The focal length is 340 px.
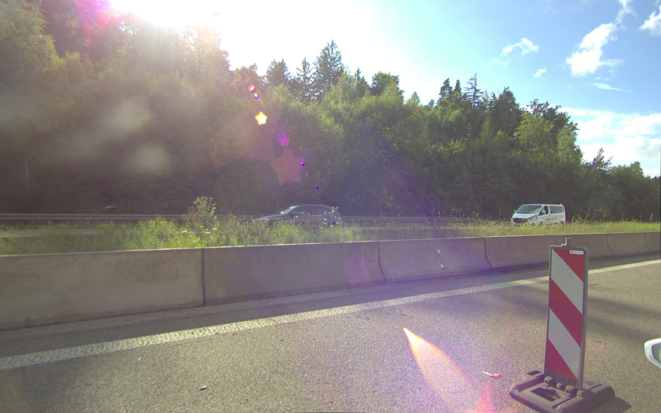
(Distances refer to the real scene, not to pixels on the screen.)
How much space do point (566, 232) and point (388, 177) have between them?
76.6 feet

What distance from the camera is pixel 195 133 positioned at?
24.8 metres

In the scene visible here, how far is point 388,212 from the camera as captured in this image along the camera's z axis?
35.6m

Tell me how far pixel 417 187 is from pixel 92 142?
29136 mm

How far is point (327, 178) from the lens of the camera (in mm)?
30942

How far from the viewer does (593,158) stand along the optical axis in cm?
6717

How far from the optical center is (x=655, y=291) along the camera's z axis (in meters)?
6.63

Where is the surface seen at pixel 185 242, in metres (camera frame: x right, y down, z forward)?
(-2.37, 0.52, 5.44)

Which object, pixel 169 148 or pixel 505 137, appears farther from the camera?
pixel 505 137

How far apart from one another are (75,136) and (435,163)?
3352 centimetres

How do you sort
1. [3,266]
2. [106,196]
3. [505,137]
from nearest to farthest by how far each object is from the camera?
1. [3,266]
2. [106,196]
3. [505,137]

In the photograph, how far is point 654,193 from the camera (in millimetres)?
70941

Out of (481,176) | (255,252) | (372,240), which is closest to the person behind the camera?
(255,252)

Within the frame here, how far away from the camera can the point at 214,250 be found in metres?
5.45

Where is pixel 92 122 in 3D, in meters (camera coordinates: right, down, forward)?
(-15.25, -5.28, 21.50)

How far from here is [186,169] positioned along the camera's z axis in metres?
24.0

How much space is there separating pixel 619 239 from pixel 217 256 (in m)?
15.1

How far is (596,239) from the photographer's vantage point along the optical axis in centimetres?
1222

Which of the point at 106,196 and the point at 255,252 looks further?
the point at 106,196

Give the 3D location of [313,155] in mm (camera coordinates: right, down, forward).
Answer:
(-1713, -4577, 29906)

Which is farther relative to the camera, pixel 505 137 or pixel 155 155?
pixel 505 137

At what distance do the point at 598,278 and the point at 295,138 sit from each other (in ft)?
80.2

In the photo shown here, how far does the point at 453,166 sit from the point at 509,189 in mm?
10138
